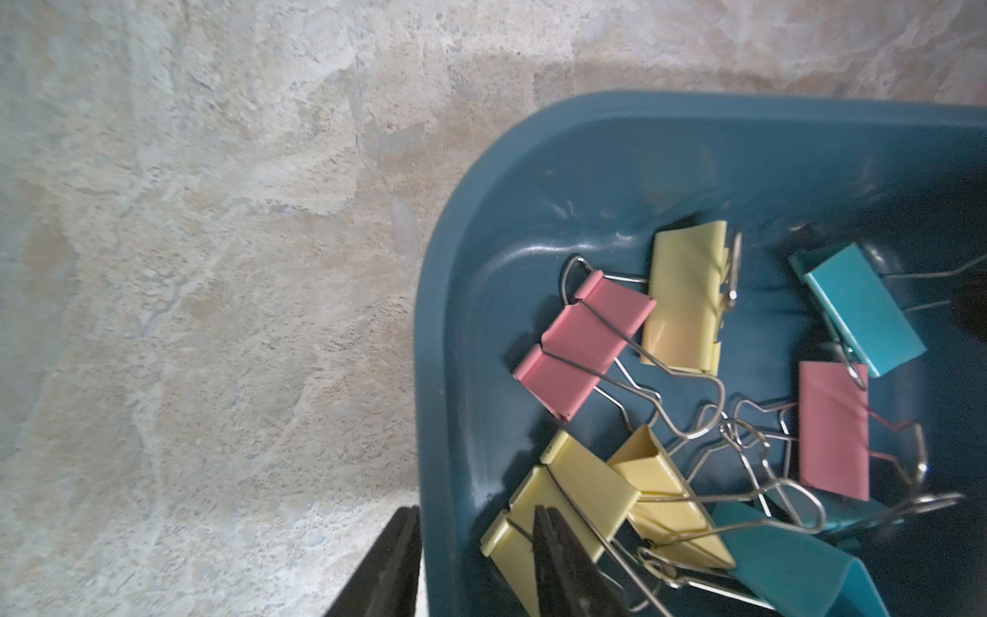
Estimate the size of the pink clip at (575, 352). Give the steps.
True size ≈ 5.0 cm
Edge pixels: (539, 400), (624, 287)
Apparent size = √((624 − 539)² + (400 − 287)²) = 141 px
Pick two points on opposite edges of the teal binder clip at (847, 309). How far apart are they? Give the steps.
True size ≈ 2.9 cm
Edge pixels: (826, 324), (884, 286)
Apparent size = √((884 − 826)² + (324 − 286)²) = 69 px
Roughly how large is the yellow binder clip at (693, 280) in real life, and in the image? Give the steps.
True size ≈ 4.9 cm
Edge pixels: (683, 369), (700, 225)
Apparent size = √((700 − 683)² + (369 − 225)²) = 145 px
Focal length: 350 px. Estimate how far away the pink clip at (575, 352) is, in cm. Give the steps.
Distance from the camera = focal length × true size ÷ apparent size = 350 × 5.0 ÷ 141 = 12.4 cm
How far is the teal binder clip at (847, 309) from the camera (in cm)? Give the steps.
Distance from the camera = focal length × true size ÷ apparent size = 350 × 2.9 ÷ 69 = 14.7 cm
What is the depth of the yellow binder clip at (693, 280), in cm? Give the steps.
Distance from the camera = focal length × true size ÷ apparent size = 350 × 4.9 ÷ 145 = 11.8 cm
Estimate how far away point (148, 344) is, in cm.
10.9
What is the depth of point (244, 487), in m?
0.11
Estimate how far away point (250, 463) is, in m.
0.11
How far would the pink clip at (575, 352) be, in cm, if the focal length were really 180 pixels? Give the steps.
Distance from the camera = focal length × true size ÷ apparent size = 180 × 5.0 ÷ 141 = 6.4 cm
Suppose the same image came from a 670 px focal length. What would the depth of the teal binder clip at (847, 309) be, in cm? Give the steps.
Distance from the camera = focal length × true size ÷ apparent size = 670 × 2.9 ÷ 69 = 28.2 cm
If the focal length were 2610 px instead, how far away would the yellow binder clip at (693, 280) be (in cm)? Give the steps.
Distance from the camera = focal length × true size ÷ apparent size = 2610 × 4.9 ÷ 145 = 88.2 cm
